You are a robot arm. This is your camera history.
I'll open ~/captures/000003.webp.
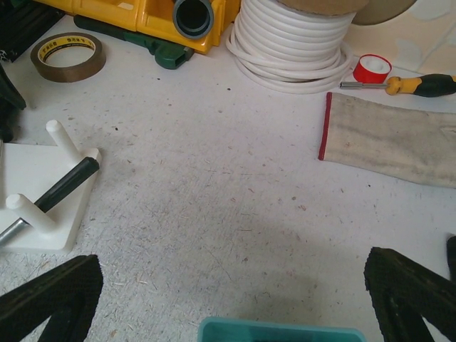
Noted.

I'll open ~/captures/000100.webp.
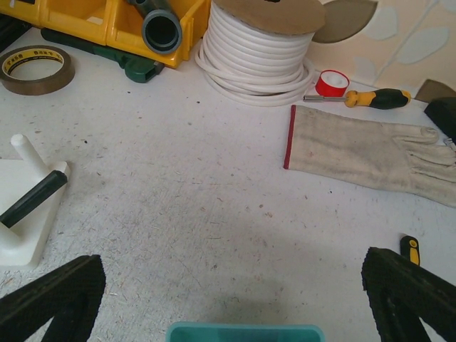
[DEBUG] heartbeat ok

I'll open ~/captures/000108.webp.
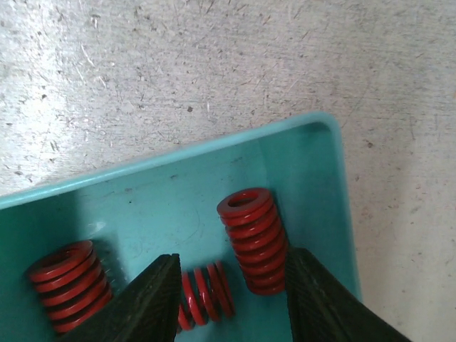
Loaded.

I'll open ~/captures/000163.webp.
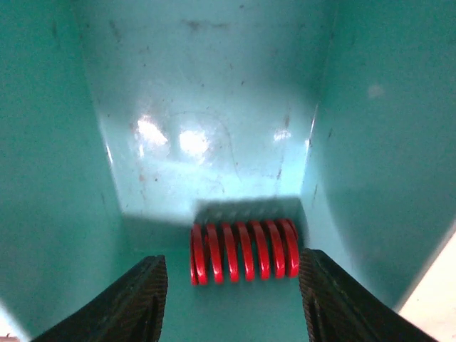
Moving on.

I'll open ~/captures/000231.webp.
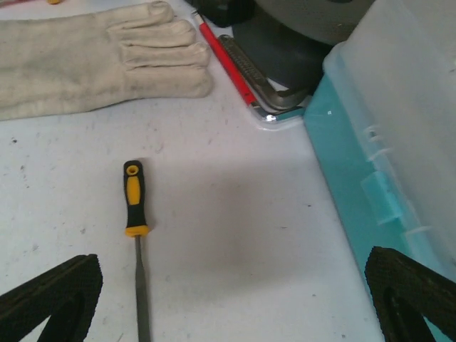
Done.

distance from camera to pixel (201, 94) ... 274mm
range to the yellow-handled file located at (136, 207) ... 204mm
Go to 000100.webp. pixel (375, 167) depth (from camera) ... 356mm
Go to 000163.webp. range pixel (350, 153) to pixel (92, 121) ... 96mm
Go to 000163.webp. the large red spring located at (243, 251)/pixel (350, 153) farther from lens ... the large red spring located at (243, 251)
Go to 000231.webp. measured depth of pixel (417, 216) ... 163mm
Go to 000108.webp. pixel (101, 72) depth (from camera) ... 133mm
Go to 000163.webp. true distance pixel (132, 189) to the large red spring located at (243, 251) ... 62mm
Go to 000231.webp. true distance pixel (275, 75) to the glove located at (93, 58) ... 185mm
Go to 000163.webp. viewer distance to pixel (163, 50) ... 99mm
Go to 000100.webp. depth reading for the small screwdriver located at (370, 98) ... 447mm
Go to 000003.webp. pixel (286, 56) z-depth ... 382mm
